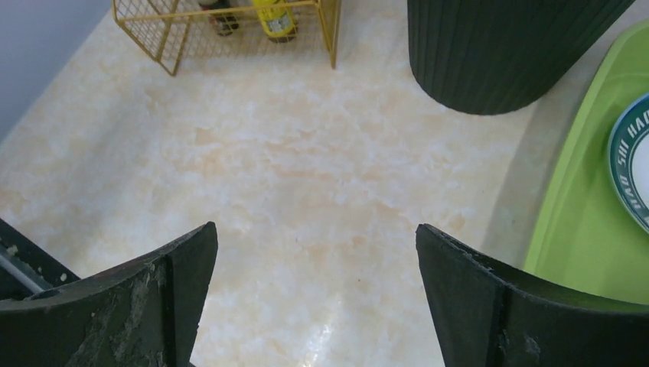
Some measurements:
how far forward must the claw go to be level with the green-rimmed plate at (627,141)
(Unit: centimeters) Close to 17.3 centimeters.
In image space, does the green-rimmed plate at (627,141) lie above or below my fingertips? In the picture, the green-rimmed plate at (627,141) is above the fingertips.
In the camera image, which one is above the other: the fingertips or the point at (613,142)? In the camera image, the point at (613,142) is above the fingertips.
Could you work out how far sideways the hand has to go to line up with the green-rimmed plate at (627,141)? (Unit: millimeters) Estimate: 319 millimeters right.
